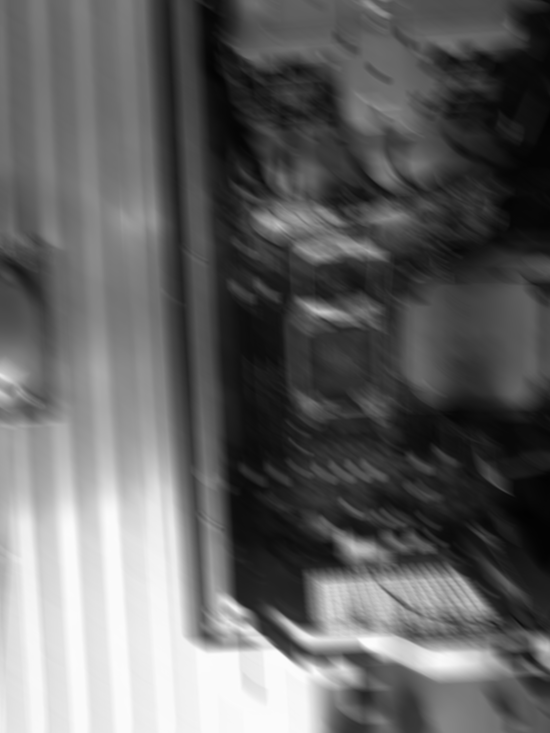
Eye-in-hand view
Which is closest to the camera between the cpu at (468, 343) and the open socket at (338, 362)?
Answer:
It looks like the cpu is nearer.
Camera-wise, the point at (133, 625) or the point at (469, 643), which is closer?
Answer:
The point at (469, 643), it seems.
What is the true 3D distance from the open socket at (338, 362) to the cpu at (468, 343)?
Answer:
Looks like 22.8 centimetres.
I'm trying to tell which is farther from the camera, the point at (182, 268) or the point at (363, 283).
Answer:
That's the point at (363, 283).
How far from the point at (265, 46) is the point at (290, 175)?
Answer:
I get 10.8 centimetres.
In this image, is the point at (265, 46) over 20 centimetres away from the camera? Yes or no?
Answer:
Yes.
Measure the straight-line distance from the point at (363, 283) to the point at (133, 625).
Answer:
They're about 36.5 centimetres apart.
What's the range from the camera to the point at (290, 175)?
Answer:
Roughly 39.7 centimetres.
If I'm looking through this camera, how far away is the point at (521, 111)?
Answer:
Approximately 10.0 centimetres.
